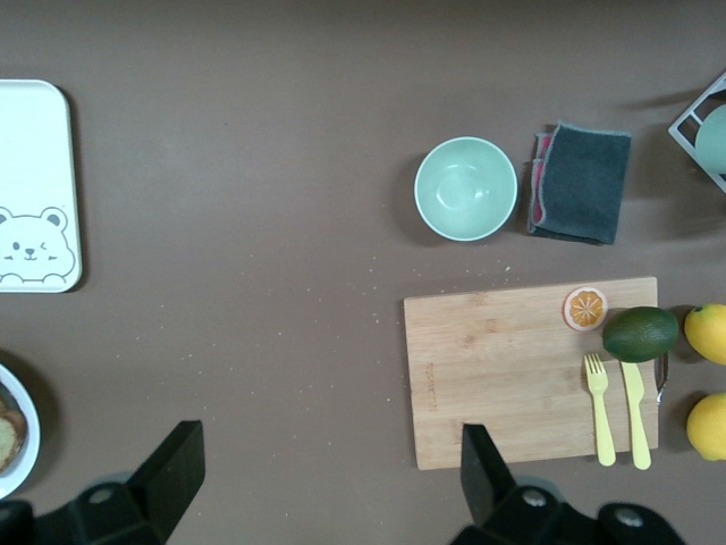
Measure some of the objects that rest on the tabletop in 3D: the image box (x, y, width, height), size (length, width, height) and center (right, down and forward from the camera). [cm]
1. folded dark cloth: [527, 124, 105, 120]; [14.0, 11.6, 4.0]; [26.8, -11.0, 54.2] cm
2. mint green bowl: [414, 136, 103, 105]; [11.9, 11.6, 4.8]; [12.3, -10.1, 54.2] cm

